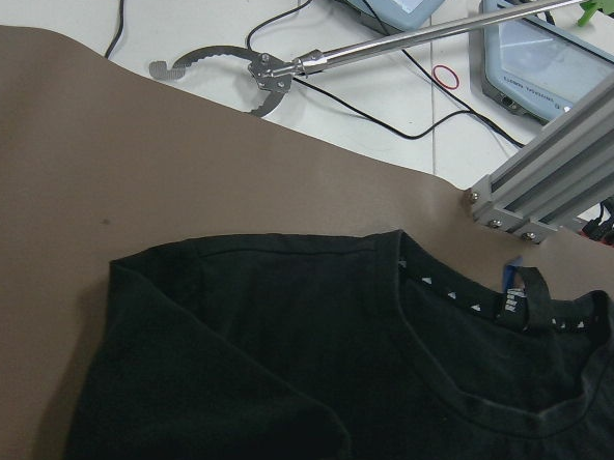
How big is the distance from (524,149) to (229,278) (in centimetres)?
20.4

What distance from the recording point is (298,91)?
0.53 metres

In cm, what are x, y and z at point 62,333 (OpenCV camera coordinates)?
(-11.7, 5.0, 23.2)

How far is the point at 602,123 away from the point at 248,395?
23.4cm

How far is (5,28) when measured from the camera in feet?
0.98

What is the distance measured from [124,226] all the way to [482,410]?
23.5cm

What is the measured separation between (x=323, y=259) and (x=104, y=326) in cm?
13.0

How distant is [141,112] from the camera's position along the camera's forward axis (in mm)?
311

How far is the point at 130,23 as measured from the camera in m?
0.49

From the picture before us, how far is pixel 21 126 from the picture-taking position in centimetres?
27.6

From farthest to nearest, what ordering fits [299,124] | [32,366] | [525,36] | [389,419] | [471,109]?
[525,36]
[471,109]
[299,124]
[389,419]
[32,366]

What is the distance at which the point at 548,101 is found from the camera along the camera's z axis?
2.200ft

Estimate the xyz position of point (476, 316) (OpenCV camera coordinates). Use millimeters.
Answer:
(115, 59, 327)

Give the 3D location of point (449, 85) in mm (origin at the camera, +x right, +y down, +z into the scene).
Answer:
(192, -195, 649)

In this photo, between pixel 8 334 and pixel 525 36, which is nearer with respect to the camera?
pixel 8 334

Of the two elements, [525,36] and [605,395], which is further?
[525,36]

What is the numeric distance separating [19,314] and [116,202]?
7.8cm

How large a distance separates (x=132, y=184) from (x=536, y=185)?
252mm

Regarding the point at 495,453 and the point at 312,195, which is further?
the point at 312,195

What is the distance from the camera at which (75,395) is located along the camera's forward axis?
0.22 meters

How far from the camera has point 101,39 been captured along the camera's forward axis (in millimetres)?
468

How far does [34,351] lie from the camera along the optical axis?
8.81 inches

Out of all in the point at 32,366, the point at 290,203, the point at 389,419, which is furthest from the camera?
the point at 290,203
